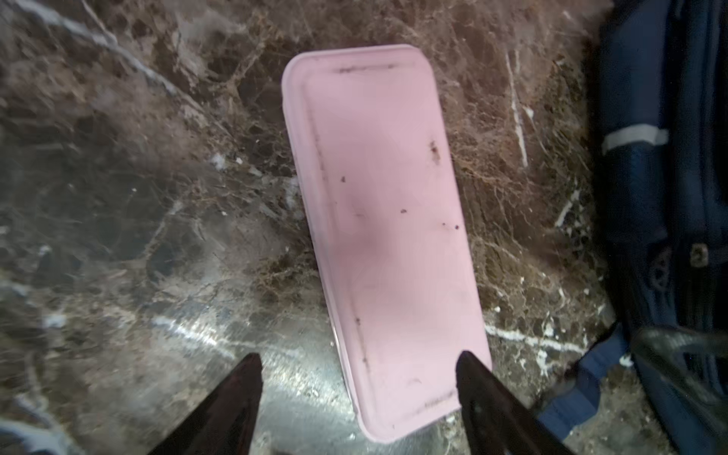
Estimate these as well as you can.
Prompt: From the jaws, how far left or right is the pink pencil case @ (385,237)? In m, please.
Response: Right by 0.015 m

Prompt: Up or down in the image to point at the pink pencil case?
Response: Up

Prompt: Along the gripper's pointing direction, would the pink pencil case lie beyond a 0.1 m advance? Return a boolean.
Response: False

